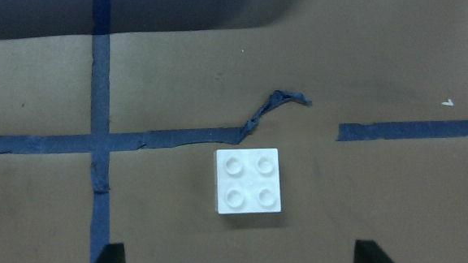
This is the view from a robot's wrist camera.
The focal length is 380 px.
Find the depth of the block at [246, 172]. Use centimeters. 19cm
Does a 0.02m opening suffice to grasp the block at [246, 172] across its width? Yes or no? no
